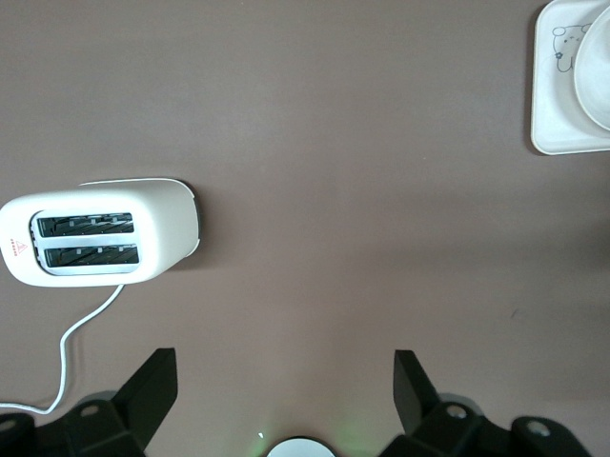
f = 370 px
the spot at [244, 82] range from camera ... 58 centimetres
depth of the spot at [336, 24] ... 56 centimetres
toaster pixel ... [100, 233]
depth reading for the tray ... 56 centimetres
